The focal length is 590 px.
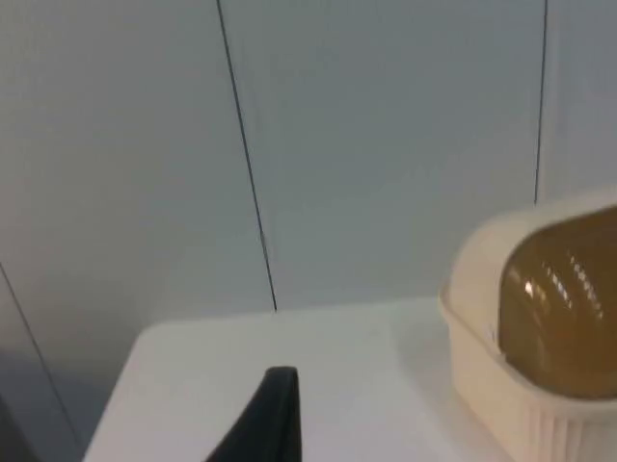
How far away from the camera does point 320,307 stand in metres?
0.922

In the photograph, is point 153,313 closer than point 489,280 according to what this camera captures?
No

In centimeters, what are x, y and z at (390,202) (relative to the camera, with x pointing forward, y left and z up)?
(85.1, -11.3, 5.6)

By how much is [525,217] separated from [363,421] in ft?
0.969

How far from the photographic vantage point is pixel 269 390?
133 millimetres

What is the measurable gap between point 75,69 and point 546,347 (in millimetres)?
636

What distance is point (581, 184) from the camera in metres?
0.847

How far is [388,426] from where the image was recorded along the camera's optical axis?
67.6 centimetres

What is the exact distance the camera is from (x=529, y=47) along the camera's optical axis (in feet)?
2.476

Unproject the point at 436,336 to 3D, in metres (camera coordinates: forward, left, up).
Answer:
(0.823, -0.172, -0.132)

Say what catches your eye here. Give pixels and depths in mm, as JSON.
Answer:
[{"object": "grey partition wall", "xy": [386, 144], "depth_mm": 809}, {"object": "box", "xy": [521, 405], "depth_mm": 555}]

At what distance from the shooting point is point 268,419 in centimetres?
12.2

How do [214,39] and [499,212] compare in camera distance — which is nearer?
[214,39]

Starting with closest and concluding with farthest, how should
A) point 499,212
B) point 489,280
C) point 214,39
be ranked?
point 489,280
point 214,39
point 499,212

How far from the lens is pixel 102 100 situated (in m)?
0.771

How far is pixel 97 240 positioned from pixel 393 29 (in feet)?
1.658

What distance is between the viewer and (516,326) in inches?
22.15

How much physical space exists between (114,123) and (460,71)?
45.7cm
